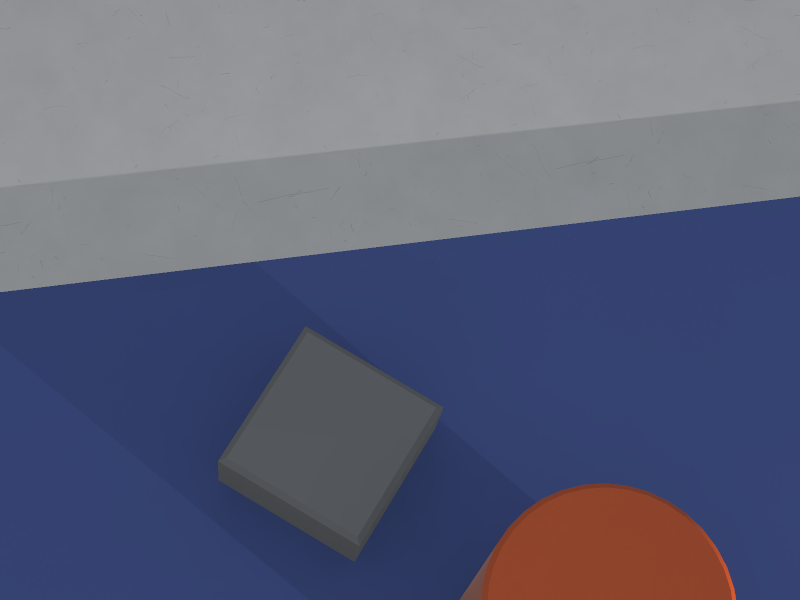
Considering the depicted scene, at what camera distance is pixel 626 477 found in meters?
0.393

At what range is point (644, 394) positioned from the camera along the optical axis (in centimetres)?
40.0

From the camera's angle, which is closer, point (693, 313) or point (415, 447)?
point (415, 447)

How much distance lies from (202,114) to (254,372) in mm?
1714

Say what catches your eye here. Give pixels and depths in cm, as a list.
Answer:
- block (329, 443): 37.0 cm

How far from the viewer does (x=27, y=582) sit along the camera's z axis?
0.374 meters

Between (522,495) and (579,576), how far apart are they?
67mm

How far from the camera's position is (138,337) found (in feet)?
1.293

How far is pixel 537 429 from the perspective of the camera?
395mm

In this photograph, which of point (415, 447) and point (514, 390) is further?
point (514, 390)

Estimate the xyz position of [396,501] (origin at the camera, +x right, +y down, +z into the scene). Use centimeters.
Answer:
(-0.1, 4.4, 38.7)

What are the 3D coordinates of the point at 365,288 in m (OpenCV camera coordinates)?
(-0.008, -0.003, 0.403)

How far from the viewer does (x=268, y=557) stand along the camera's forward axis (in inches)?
14.98

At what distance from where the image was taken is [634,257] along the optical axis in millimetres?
411

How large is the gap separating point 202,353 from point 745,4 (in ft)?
6.221

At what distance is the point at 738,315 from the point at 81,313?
5.84 inches

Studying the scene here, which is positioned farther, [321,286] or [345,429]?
[321,286]

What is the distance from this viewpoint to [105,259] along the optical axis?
2.011m
